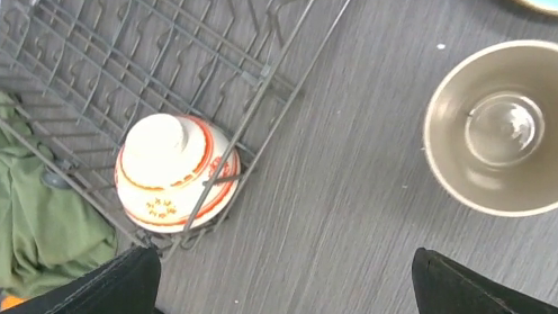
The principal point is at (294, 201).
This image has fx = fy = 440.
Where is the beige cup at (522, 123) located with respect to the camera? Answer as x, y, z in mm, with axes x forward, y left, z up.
(329, -171, 59)

